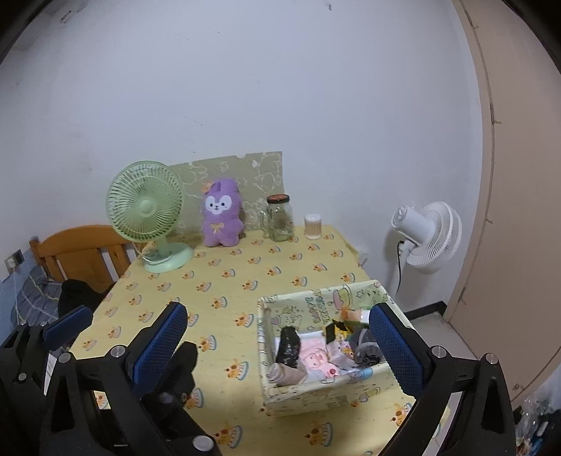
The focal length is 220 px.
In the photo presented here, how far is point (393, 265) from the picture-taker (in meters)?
0.943

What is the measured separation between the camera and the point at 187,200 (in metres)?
0.746

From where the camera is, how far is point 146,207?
18.15 inches

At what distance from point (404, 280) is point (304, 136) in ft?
2.811

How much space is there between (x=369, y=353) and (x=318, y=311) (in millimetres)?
108

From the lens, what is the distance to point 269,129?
2.254 ft

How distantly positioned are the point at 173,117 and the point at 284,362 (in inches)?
30.43

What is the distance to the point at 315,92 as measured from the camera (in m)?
0.649

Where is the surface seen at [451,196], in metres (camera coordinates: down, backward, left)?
(-0.170, -0.831, -0.832)

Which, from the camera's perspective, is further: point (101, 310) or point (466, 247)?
point (466, 247)

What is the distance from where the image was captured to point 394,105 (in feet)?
2.209

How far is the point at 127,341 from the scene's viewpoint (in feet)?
1.050

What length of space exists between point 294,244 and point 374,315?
1.923ft

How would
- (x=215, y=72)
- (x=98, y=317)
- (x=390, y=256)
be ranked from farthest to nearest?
(x=390, y=256)
(x=215, y=72)
(x=98, y=317)

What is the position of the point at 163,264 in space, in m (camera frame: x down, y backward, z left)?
(0.104, -0.580, 0.346)

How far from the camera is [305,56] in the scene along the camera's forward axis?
0.592m

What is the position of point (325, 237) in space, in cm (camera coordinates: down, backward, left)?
(3.0, -71.2, -14.8)

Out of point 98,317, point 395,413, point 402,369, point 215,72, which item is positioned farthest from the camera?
point 215,72

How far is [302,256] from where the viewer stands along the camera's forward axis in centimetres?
60.8

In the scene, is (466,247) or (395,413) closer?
(395,413)

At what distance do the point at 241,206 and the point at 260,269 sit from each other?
29.7 centimetres

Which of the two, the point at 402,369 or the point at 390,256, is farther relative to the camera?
the point at 390,256

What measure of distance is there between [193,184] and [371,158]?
25.94 inches
